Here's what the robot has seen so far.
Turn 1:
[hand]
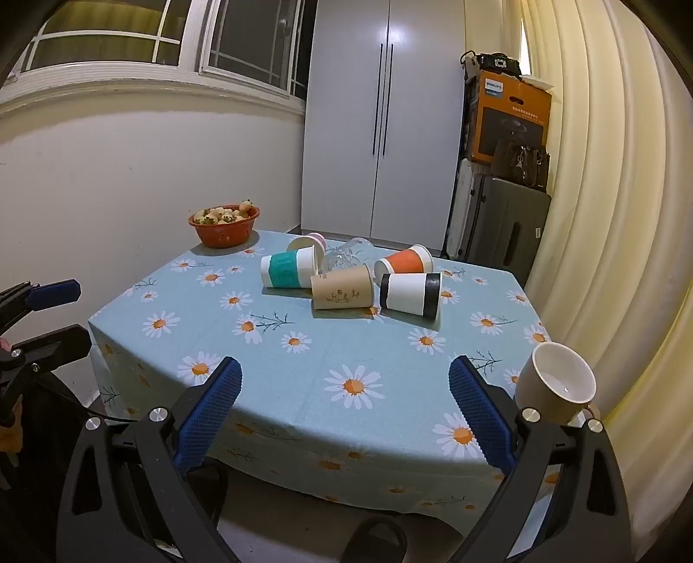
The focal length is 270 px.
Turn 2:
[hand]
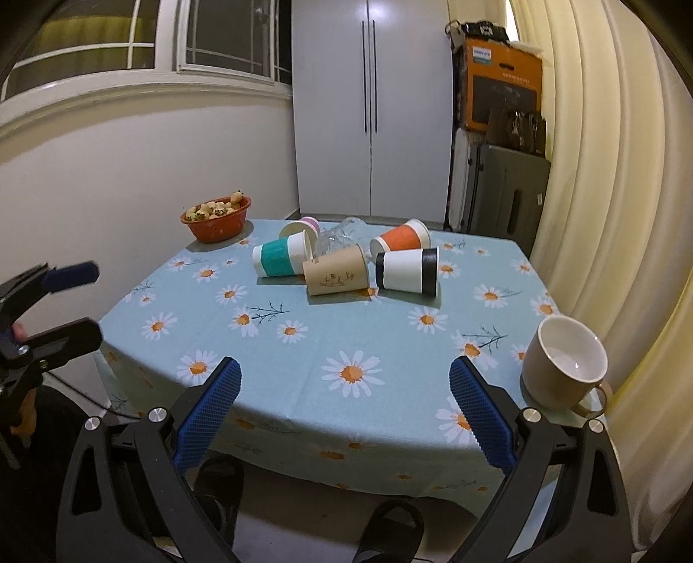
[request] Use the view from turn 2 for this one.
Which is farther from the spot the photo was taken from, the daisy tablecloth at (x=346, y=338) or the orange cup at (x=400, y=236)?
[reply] Farther: the orange cup
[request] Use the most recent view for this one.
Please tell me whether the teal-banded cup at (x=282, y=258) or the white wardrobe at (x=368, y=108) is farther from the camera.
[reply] Probably the white wardrobe.
